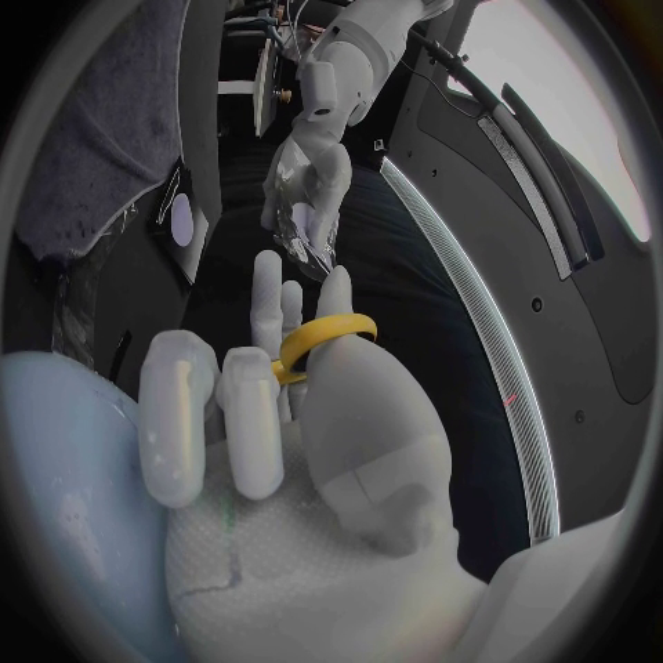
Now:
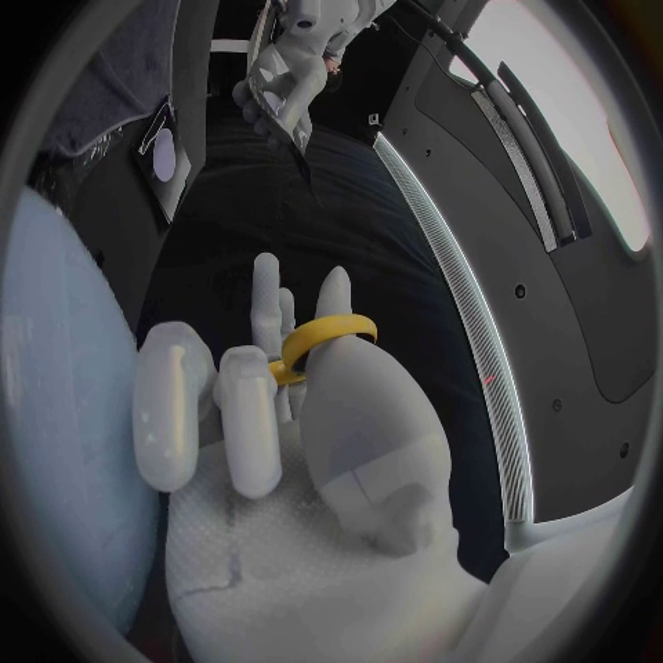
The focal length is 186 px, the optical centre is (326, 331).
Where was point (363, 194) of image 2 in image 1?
[375, 223]
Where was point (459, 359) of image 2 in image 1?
[480, 382]
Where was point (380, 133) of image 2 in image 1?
[386, 157]
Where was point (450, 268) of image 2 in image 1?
[466, 288]
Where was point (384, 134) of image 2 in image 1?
[390, 158]
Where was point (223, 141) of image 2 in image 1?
[235, 182]
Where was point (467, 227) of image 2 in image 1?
[480, 244]
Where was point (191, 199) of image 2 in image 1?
[208, 243]
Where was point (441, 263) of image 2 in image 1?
[456, 283]
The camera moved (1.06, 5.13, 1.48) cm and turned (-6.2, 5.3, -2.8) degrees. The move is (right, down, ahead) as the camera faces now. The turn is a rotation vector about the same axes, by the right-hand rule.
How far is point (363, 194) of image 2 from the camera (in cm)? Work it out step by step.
Match in image 1: (375, 223)
Lens distortion: too large to triangulate
Estimated depth ≈ 142.3 cm
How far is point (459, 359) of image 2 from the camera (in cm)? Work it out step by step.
Match in image 1: (480, 382)
Lens distortion: too large to triangulate
Estimated depth ≈ 109.6 cm
